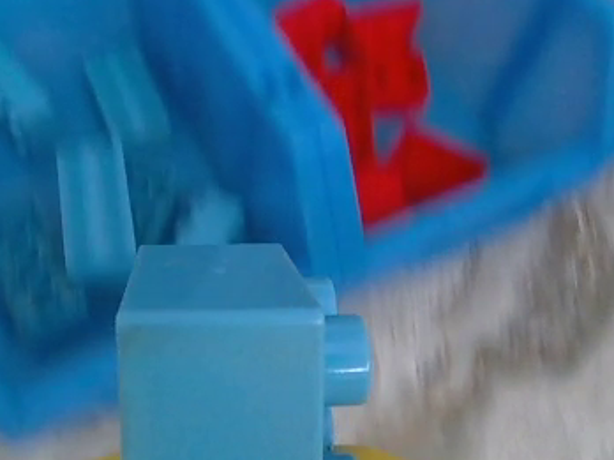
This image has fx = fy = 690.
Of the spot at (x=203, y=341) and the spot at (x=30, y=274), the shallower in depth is the spot at (x=203, y=341).
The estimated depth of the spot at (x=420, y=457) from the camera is 31.9 cm.
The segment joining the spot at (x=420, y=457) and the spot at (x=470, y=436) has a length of 2.6 cm.
